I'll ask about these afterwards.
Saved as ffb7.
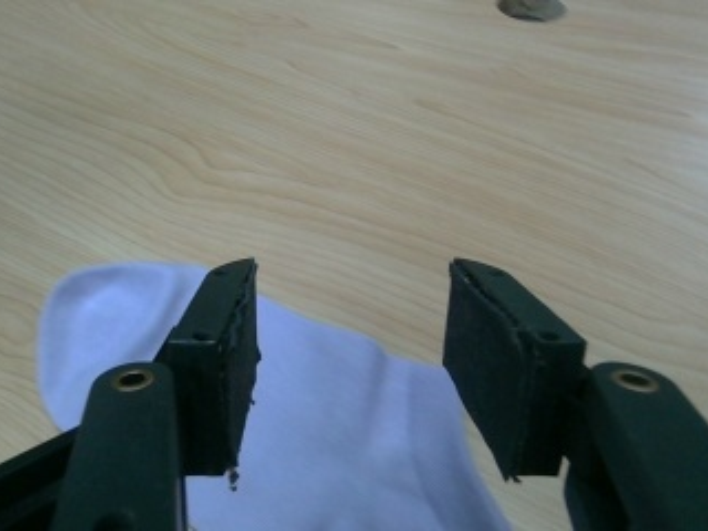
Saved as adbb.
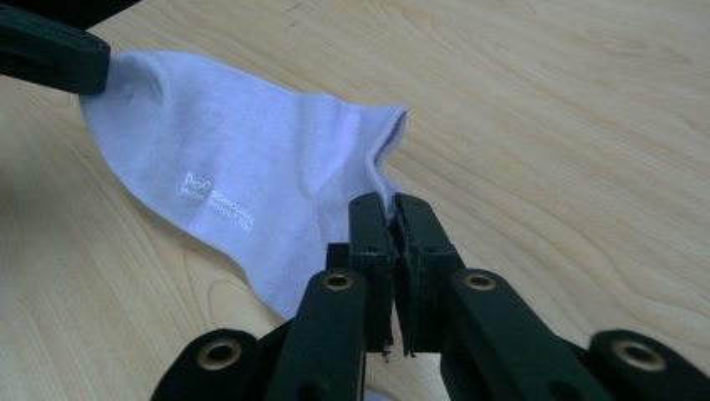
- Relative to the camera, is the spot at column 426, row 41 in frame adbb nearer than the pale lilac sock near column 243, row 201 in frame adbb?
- no
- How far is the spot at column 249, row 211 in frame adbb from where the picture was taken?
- The estimated depth of the spot at column 249, row 211 in frame adbb from the camera is 16.8 centimetres.
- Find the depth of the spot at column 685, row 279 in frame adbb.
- The image puts the spot at column 685, row 279 in frame adbb at a depth of 15.1 centimetres.
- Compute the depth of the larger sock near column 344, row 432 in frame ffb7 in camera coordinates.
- The camera is separated from the larger sock near column 344, row 432 in frame ffb7 by 16.4 centimetres.
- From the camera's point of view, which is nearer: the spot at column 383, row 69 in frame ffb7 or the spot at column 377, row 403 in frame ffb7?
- Looking at the spot at column 383, row 69 in frame ffb7 and the spot at column 377, row 403 in frame ffb7, what sits nearer the lens is the spot at column 377, row 403 in frame ffb7.
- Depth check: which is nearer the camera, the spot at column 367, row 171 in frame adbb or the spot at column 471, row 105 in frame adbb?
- Of the spot at column 367, row 171 in frame adbb and the spot at column 471, row 105 in frame adbb, the shallower in depth is the spot at column 367, row 171 in frame adbb.
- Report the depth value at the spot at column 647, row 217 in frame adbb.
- The depth of the spot at column 647, row 217 in frame adbb is 16.8 centimetres.
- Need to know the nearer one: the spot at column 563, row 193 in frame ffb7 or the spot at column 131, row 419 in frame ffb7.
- Between the spot at column 563, row 193 in frame ffb7 and the spot at column 131, row 419 in frame ffb7, the one more in the foreground is the spot at column 131, row 419 in frame ffb7.
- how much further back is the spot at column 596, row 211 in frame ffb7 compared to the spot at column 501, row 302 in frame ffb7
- How much farther the spot at column 596, row 211 in frame ffb7 is than the spot at column 501, row 302 in frame ffb7 from the camera: 15.3 centimetres.
